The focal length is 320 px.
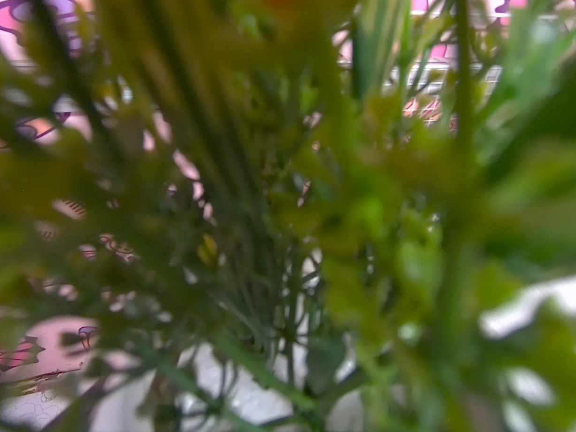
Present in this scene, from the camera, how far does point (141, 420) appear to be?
149mm

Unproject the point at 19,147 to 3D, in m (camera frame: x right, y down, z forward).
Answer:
(-0.055, -0.013, 0.067)

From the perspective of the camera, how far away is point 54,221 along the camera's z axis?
74 mm

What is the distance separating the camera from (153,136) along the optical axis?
0.074 m

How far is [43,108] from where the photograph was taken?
0.223 feet

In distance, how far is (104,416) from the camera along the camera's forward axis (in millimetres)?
74

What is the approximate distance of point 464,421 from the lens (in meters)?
0.078

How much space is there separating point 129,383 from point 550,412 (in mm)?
98

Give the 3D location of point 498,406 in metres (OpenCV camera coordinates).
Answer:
(0.051, 0.043, 0.076)

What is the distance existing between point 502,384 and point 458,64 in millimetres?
72

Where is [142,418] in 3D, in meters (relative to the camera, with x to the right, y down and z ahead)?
(-0.063, 0.083, 0.148)

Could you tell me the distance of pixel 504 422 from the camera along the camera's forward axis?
0.075m

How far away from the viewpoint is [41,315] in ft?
0.250

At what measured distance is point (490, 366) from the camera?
71 mm
